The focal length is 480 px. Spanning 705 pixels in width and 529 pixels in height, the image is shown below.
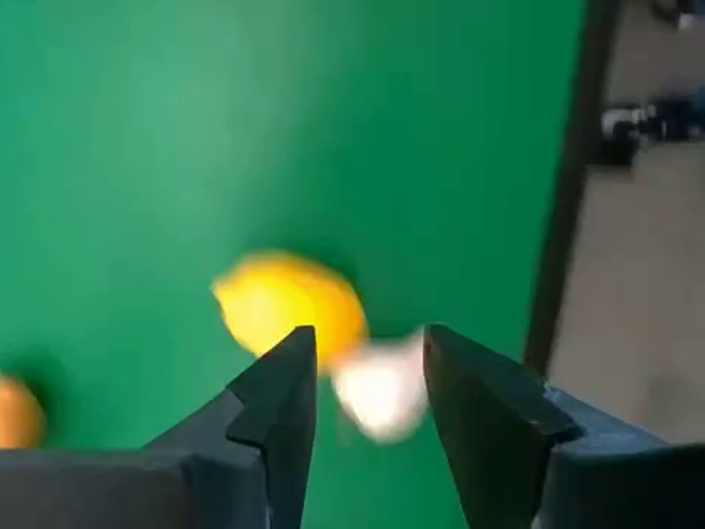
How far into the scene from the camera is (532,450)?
0.204 feet

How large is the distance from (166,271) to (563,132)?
0.715ft

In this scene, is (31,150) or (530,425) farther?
(31,150)

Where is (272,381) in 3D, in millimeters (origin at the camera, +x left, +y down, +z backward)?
(13, 19, -75)

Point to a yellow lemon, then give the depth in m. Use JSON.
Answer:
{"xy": [288, 301], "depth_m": 0.215}

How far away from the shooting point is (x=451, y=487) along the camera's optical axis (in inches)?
11.84

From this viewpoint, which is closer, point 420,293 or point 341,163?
point 341,163

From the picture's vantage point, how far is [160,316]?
9.99 inches

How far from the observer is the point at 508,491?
6.9cm

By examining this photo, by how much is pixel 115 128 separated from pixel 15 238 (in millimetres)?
80

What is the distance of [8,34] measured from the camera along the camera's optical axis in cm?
21.3

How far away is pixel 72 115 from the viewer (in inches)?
8.82

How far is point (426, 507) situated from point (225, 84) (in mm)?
275

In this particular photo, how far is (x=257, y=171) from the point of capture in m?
0.239

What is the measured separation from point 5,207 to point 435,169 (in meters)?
0.222

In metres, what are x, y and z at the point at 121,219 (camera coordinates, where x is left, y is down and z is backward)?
(0.120, -0.023, -0.238)

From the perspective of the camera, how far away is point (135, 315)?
25.2cm

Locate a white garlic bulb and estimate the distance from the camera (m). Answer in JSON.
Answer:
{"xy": [381, 388], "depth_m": 0.236}

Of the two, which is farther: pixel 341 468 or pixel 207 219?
pixel 341 468
